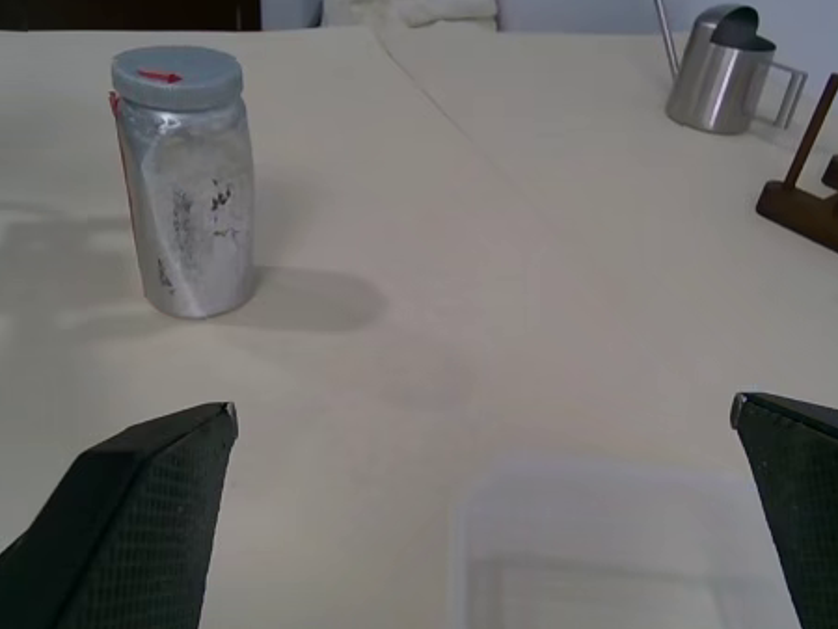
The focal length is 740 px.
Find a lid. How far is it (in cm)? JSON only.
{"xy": [181, 79], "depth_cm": 28.3}
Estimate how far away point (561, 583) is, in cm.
24.8
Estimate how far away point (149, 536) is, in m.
0.073
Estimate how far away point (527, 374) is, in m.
0.335
